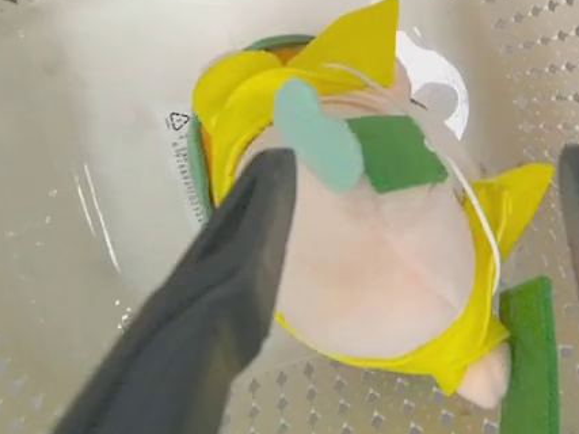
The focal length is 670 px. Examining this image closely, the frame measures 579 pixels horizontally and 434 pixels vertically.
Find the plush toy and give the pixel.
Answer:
(374,267)

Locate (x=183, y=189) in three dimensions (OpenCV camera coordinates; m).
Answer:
(-0.050, -0.014, 0.338)

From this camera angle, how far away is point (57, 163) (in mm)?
337

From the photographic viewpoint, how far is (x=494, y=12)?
0.985 feet

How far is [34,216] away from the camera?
0.332m

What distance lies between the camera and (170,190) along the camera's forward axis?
339 mm

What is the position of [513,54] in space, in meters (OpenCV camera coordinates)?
(0.103, -0.076, 0.296)

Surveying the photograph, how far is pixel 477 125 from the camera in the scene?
0.316m

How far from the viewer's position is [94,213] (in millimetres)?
341

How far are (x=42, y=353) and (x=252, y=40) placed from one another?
0.540 feet

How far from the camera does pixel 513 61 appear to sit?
11.74 inches

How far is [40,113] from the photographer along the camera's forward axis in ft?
1.101

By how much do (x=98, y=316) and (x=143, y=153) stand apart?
7.7 centimetres
